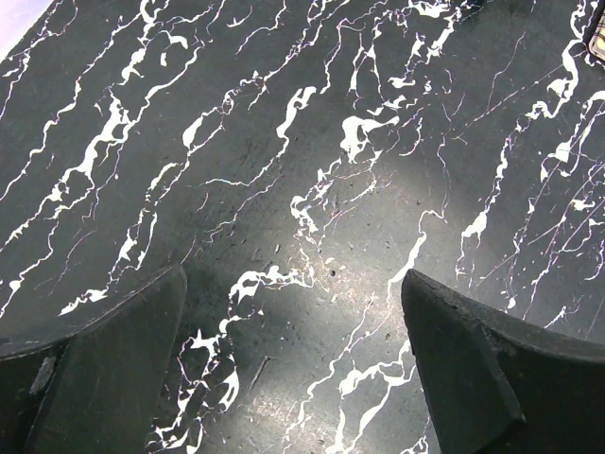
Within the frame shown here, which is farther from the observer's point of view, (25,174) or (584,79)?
(584,79)

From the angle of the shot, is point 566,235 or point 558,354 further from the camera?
point 566,235

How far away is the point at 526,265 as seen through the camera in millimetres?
304

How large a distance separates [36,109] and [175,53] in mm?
113

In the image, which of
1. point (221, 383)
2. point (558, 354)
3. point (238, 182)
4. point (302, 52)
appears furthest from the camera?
point (302, 52)

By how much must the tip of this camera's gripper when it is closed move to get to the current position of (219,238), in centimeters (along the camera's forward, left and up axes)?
(13.0, 5.5, 1.2)

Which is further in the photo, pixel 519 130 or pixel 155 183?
pixel 519 130

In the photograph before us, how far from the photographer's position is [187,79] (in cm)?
29.3

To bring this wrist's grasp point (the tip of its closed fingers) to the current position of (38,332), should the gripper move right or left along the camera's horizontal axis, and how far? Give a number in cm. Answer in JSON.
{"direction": "left", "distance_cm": 5.7}

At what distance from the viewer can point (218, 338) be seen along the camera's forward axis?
0.269 metres

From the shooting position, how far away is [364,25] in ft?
1.043

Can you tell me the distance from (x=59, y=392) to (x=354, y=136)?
0.271m

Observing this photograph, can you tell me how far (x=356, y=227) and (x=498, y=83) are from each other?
0.186m

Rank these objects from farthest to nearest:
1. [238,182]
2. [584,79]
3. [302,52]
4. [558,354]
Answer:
[584,79] > [302,52] > [238,182] > [558,354]

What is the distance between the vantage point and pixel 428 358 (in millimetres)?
119

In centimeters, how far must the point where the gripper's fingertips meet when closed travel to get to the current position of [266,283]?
13.2

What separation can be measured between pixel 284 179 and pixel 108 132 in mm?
138

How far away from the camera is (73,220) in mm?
269

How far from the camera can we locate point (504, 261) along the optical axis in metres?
0.303

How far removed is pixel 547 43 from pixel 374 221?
0.789ft

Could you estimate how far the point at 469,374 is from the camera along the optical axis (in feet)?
0.297

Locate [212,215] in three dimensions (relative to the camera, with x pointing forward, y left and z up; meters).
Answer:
(0.281, 0.063, 0.011)

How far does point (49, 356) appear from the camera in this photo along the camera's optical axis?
0.069 metres

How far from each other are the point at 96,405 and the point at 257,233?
0.660 ft

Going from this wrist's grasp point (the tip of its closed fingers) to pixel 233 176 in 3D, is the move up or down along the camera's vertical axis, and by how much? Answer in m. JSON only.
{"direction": "up", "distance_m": 0.060}

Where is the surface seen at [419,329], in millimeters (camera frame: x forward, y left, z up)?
(128, -43, -35)

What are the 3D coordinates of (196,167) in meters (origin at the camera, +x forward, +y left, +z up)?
(0.284, 0.076, 0.047)
